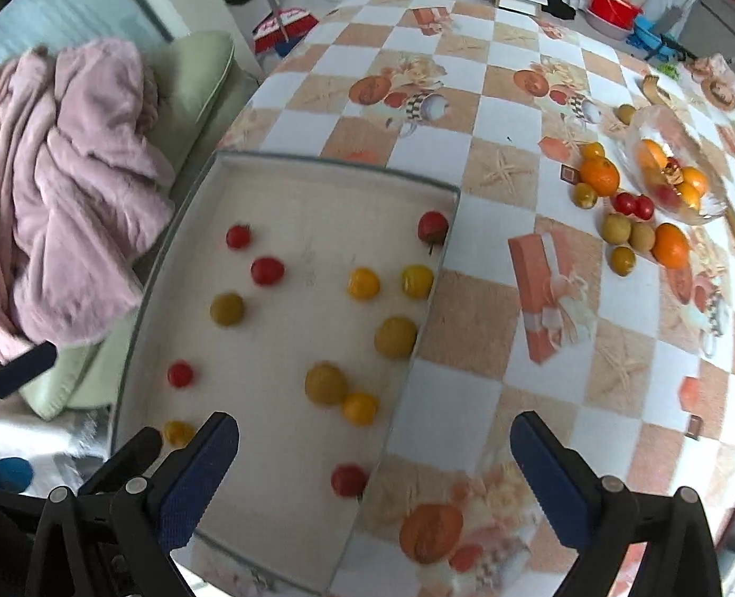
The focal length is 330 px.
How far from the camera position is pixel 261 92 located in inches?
12.01

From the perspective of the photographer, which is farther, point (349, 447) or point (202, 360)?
point (202, 360)

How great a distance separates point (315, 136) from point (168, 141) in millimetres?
473

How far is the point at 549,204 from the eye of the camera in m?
0.23

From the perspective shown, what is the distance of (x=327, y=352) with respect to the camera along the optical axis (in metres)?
0.22

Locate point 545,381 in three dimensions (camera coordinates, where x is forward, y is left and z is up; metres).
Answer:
(0.193, -0.121, -0.055)

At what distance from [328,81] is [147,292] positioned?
27.9cm

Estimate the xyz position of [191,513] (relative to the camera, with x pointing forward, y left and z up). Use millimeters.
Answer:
(66, 50, -59)

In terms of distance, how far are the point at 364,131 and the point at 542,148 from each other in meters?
0.16

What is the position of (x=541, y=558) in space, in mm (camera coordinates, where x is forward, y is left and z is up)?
(154, -129, -188)

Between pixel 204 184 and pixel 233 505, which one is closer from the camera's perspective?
pixel 233 505

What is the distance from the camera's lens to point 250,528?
0.19 m

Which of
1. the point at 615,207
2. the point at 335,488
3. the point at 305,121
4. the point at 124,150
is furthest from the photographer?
the point at 124,150

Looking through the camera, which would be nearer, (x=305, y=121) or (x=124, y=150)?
(x=305, y=121)

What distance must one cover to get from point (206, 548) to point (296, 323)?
220 mm

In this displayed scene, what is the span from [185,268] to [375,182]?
0.17 meters

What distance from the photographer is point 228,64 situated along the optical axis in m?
0.56

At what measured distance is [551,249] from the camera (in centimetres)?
21.6

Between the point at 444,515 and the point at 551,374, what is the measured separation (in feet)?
0.40

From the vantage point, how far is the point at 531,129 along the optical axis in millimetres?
248

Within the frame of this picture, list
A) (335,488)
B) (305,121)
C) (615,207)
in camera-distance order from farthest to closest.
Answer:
(305,121) → (615,207) → (335,488)

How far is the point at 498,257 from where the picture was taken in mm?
221

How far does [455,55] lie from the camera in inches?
11.40
